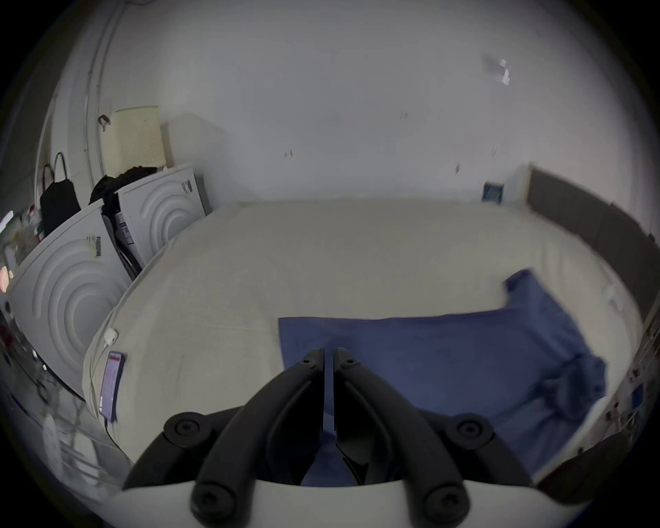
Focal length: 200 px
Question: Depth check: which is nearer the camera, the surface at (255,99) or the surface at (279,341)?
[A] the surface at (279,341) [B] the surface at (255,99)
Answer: A

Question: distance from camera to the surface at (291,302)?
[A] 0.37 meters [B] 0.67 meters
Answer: A

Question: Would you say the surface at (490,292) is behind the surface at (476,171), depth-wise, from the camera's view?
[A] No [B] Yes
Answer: A

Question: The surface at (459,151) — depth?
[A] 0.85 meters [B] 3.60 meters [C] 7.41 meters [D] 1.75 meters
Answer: A

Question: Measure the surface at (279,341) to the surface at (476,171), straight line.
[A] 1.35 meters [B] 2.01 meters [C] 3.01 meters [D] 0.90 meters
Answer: A

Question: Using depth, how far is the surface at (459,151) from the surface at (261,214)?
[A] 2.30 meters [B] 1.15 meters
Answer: B

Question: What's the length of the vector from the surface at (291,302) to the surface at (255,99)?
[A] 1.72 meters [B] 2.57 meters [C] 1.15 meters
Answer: C

